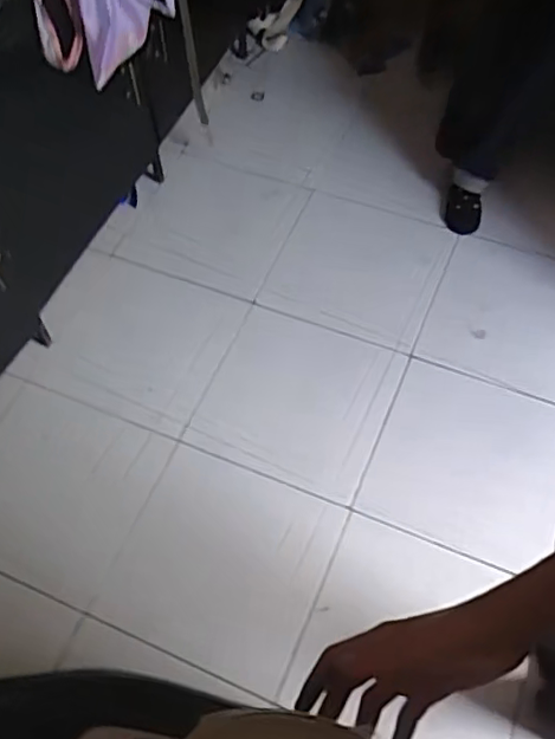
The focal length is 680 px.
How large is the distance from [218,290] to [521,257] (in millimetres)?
747

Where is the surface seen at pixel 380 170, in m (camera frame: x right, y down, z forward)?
(0.264, -0.504, 1.811)

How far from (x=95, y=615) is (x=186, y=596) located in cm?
18.0

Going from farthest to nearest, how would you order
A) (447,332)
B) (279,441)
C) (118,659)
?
(447,332) > (279,441) > (118,659)

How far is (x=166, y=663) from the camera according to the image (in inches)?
49.19

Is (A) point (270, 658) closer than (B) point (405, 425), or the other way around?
(A) point (270, 658)

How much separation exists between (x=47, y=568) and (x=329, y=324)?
2.687 ft

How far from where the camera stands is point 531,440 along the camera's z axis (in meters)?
1.477

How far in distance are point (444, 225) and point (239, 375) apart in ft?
2.151

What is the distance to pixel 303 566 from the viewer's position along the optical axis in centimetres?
133.2

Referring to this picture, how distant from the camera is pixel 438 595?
1.279 m

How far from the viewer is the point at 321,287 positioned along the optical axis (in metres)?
1.659

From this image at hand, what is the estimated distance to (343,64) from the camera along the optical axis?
2078 millimetres

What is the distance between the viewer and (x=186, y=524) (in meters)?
1.408

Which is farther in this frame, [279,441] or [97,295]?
[97,295]

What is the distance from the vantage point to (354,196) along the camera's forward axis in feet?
5.908

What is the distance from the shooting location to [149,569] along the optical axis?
4.500 ft

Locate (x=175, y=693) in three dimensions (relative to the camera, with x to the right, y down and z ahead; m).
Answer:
(-0.122, 0.392, 0.788)

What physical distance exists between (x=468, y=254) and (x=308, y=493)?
2.416ft

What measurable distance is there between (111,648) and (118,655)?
21mm

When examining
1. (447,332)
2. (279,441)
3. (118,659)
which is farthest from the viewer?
(447,332)

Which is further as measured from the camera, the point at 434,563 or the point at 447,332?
the point at 447,332

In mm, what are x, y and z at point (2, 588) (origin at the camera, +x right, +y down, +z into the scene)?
(-546, 442, 1311)
